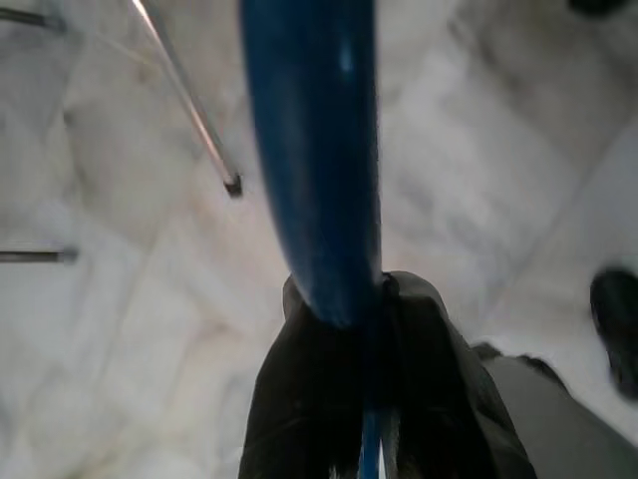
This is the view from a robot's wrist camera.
Input: Is pixel (328, 86) farther from the camera than the marble floor at (121, 329), or is it the other way around?
Output: marble floor at (121, 329)
Input: Determine whether pixel (124, 236) or pixel (587, 274) is closer to the camera.
Output: pixel (587, 274)
Input: In this picture, how far from the camera is pixel (45, 397), in centimeters? Number only.
Output: 83.9
Input: Compare the depth of pixel (182, 232) and pixel (499, 42); which is closer to the camera?
Output: pixel (499, 42)
Input: Quick one: depth of pixel (101, 406), in centimeters? Number only.
Output: 81.3
